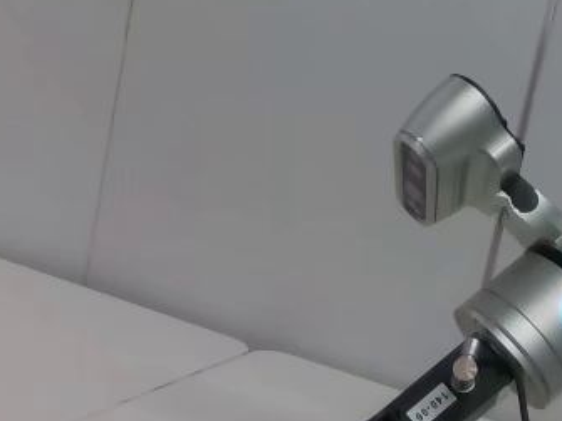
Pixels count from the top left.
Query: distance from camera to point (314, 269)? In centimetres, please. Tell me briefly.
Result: The z-distance from the camera to point (314, 269) is 91.9cm.
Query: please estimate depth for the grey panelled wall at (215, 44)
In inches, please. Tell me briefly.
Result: The range from the camera to the grey panelled wall at (215, 44) is 37.2in.
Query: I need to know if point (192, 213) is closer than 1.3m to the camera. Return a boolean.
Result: True
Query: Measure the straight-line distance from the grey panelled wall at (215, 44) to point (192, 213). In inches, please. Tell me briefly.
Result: As the crow flies, the grey panelled wall at (215, 44) to point (192, 213) is 6.4in.
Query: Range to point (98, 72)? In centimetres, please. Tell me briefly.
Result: Along the camera's viewing axis, point (98, 72) is 99.8cm out.
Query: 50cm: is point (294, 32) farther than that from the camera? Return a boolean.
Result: True
